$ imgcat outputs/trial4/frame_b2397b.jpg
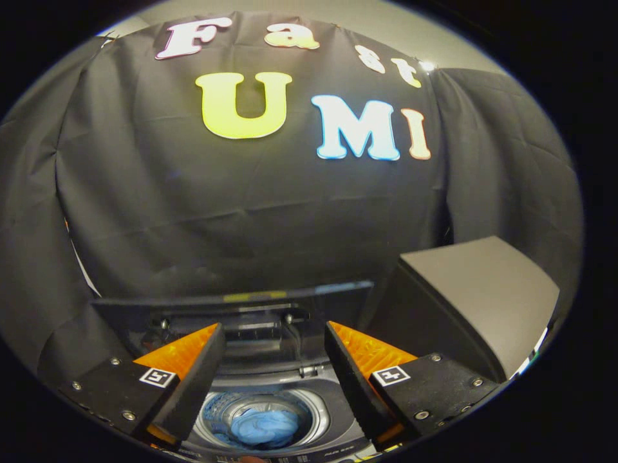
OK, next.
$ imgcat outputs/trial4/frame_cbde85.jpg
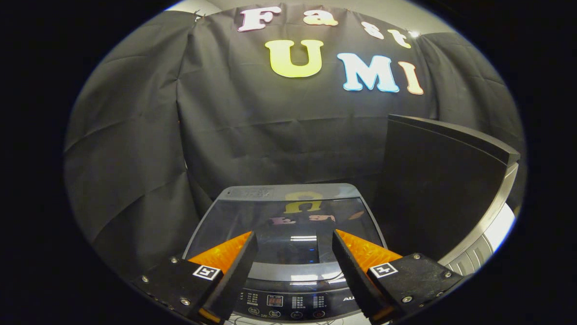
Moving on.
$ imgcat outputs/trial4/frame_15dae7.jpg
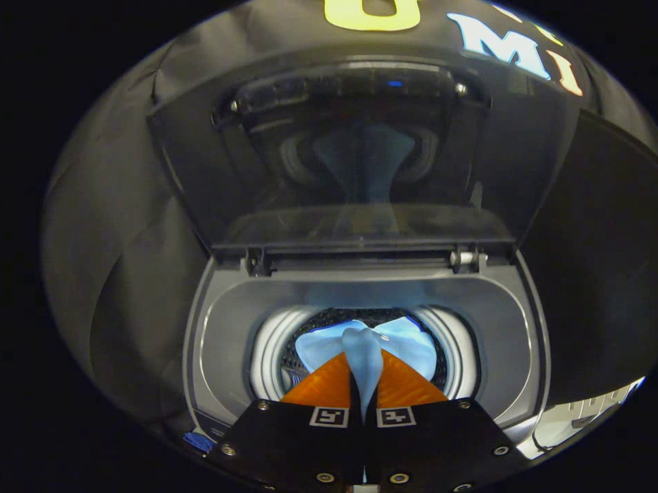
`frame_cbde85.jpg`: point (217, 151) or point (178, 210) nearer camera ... point (178, 210)
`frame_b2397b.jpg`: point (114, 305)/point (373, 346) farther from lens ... point (114, 305)
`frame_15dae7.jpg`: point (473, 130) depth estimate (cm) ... 12.0
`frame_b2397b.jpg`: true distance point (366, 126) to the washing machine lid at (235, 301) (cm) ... 82.8
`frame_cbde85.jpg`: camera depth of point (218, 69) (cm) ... 60.0
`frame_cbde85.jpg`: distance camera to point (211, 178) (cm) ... 77.2
